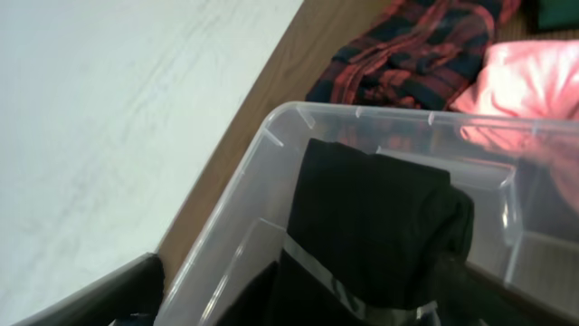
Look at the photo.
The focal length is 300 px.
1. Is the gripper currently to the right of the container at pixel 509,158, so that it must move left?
nope
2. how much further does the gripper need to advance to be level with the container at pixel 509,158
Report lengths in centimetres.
8.7
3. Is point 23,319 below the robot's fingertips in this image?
yep
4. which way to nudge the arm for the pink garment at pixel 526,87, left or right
right
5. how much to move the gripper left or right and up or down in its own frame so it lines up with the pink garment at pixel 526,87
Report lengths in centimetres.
right 20.3 / up 2.1
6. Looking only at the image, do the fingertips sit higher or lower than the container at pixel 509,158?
lower
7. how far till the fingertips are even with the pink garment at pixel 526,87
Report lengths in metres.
0.184
